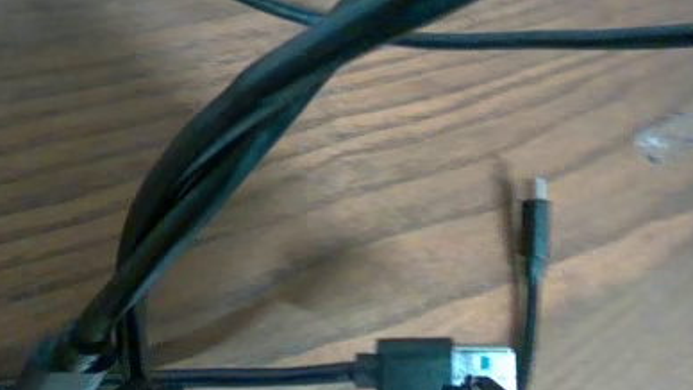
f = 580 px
### Is pixel (568, 25) set back farther from the camera than pixel (68, 287)?
(1) Yes
(2) No
1

### Find the distance between pixel (661, 365) and pixel (311, 190).
(1) 8.0cm
(2) 4.3cm
(3) 2.3cm
(4) 15.0cm
4

### Pick the farther one: pixel (686, 127) or pixel (518, 181).
(1) pixel (518, 181)
(2) pixel (686, 127)
2

### How far apart, point to point, are pixel (468, 142) and pixel (518, 181)?
(1) 2.4cm
(2) 8.8cm
(3) 4.6cm
(4) 17.0cm
1

### Which of the two, pixel (661, 365) or pixel (311, 190), is further from the camera?
(1) pixel (661, 365)
(2) pixel (311, 190)
1

### what is distance of pixel (468, 142) to the camera
(1) 10.6cm
(2) 20.0cm
(3) 5.6cm
(4) 37.9cm
2

### Estimate how far pixel (568, 25) lies from pixel (68, 287) in the physical scene.
(1) 10.1cm
(2) 5.0cm
(3) 20.5cm
3

